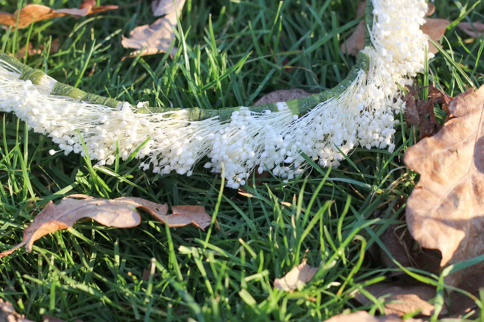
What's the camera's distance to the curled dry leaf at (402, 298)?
I'd estimate 0.309 m.
